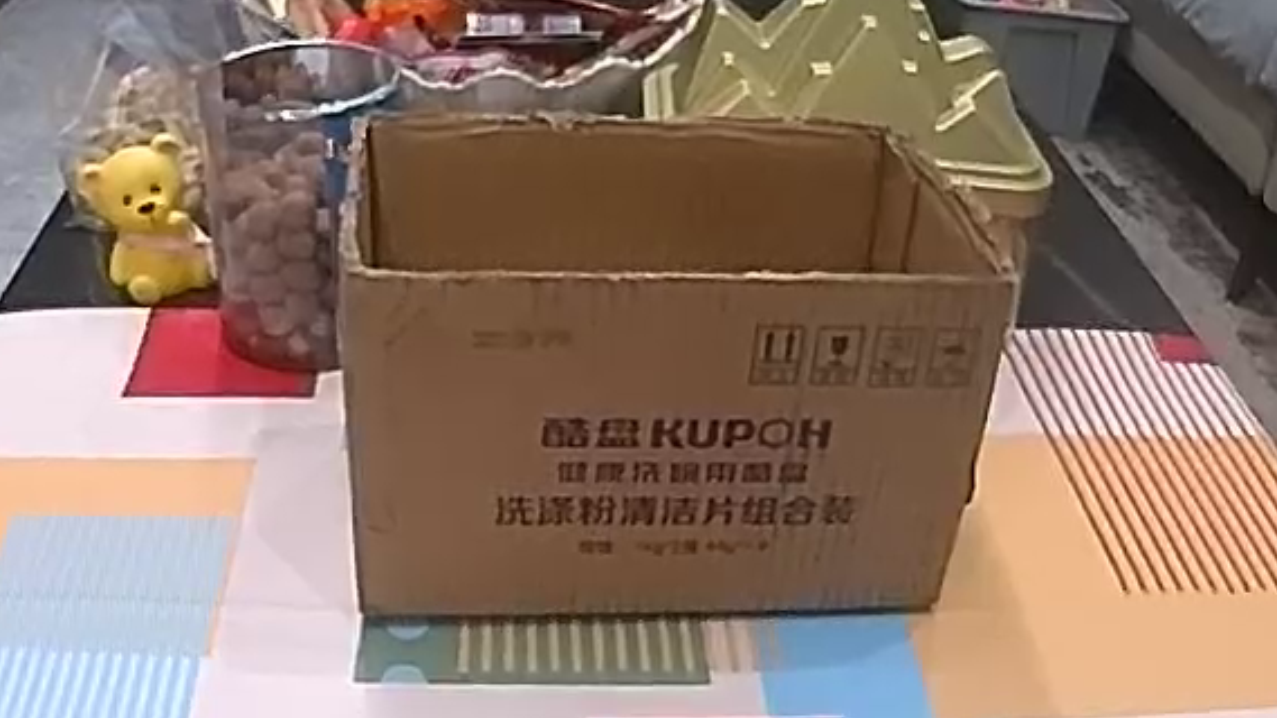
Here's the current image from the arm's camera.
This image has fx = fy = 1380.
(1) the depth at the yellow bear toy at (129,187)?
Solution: 69.8 cm.
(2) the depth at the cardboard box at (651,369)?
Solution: 46.1 cm.
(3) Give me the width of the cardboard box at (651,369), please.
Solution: 22.6 cm.
